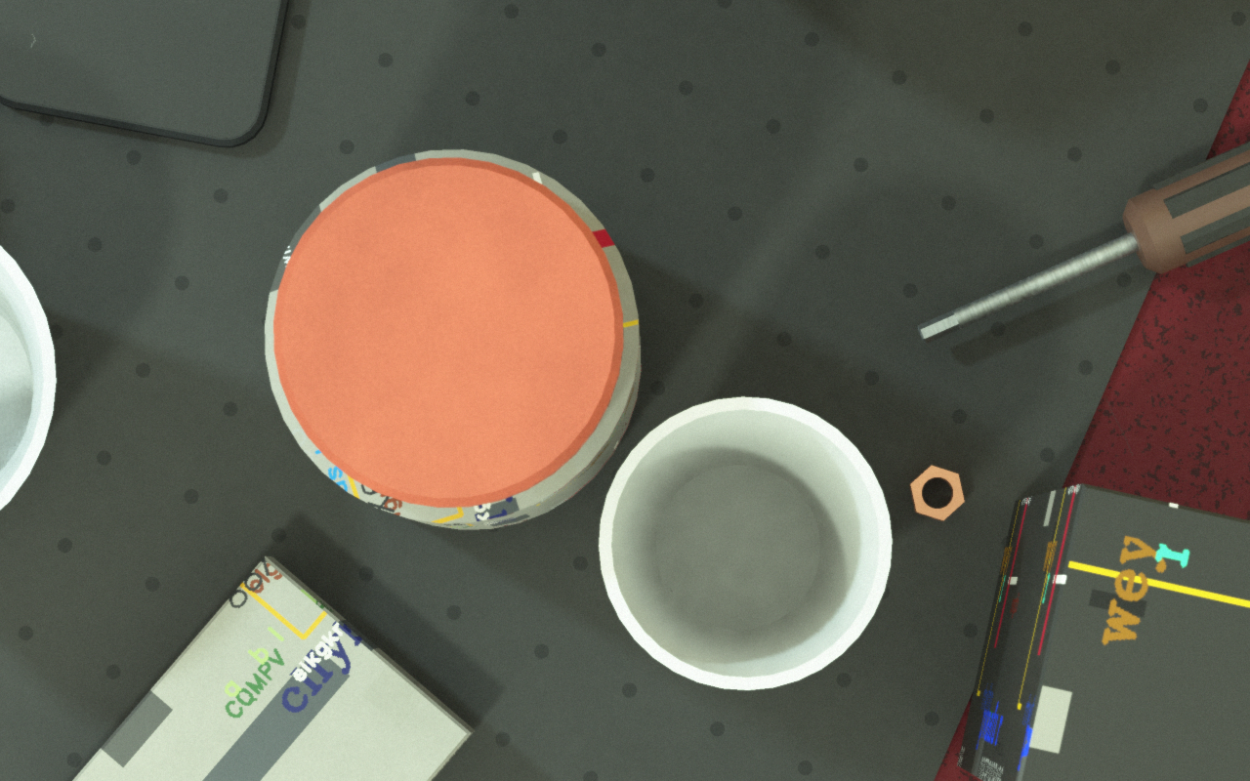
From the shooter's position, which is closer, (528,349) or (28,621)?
(528,349)

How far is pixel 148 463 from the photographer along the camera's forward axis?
1.239 metres

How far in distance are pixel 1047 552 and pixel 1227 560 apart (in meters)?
0.067

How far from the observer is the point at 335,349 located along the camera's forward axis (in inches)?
43.14

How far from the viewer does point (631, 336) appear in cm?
111.4

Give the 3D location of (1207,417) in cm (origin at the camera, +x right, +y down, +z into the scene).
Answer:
(15.3, 0.7, 123.9)

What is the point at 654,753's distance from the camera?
48.61 inches

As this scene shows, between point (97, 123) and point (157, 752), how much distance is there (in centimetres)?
16.6

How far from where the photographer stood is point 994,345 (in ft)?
4.063

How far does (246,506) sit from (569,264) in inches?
6.96

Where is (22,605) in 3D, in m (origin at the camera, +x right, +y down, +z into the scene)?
(-0.158, 0.057, 1.238)

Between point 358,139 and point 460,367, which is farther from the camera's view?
point 358,139

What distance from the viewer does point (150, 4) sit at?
1.236 m

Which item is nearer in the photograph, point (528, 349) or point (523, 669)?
point (528, 349)

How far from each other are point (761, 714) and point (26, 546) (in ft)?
0.649

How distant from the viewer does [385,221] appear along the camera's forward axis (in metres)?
1.097

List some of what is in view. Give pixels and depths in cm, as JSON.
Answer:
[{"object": "jar", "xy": [454, 340], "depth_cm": 109.6}]

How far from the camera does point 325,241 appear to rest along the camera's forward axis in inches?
43.18
